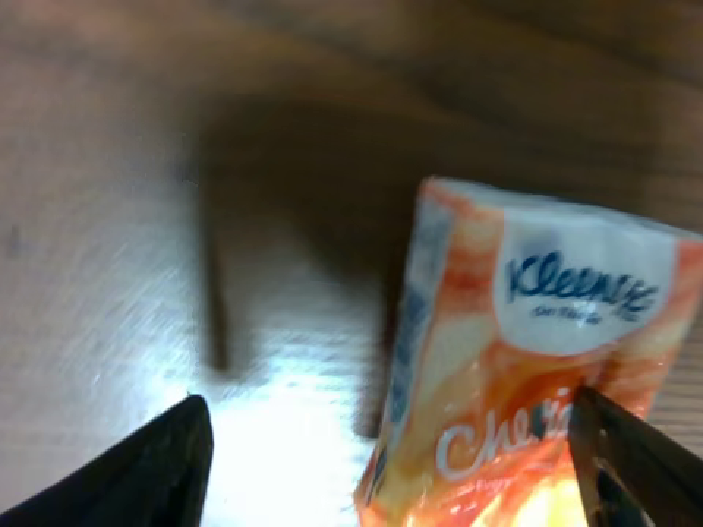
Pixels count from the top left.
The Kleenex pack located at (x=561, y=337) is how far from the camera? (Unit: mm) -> Roughly 86mm.
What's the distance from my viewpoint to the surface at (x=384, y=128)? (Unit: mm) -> Estimated at 98mm.
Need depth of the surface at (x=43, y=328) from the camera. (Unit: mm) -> 107mm from the camera.
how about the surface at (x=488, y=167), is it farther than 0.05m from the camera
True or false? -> true
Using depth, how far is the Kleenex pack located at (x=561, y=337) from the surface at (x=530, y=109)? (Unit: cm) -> My estimate is 4.8cm.
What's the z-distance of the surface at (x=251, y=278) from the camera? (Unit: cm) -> Depth: 10.6cm.
